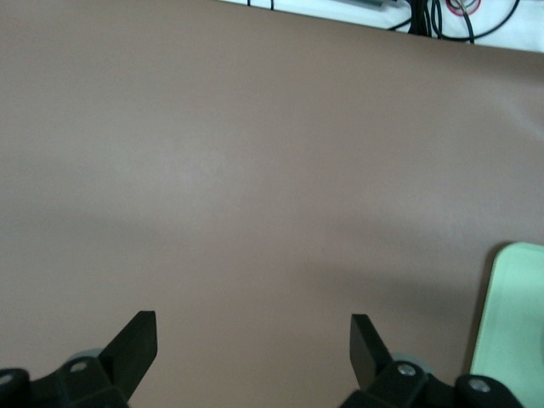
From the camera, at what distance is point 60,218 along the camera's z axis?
49.1 centimetres

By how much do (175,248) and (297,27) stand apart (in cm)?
36.6

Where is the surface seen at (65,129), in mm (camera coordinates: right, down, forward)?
(-313, -117, 488)

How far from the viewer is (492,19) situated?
1.531 ft

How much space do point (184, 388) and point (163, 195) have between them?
0.949ft

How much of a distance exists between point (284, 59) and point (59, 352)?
0.55m

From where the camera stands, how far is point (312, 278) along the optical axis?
47.6 centimetres

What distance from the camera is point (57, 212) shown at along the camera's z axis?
491 mm

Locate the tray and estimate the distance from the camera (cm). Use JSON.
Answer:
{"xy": [514, 323], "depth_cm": 46.2}

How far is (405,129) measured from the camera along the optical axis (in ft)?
1.53

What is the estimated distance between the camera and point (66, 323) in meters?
0.49

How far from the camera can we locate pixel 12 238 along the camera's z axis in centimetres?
49.5

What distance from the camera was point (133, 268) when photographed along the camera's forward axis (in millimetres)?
488

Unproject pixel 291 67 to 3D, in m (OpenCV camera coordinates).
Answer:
(0.024, -0.201, 0.472)

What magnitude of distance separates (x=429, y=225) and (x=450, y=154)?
0.344 ft
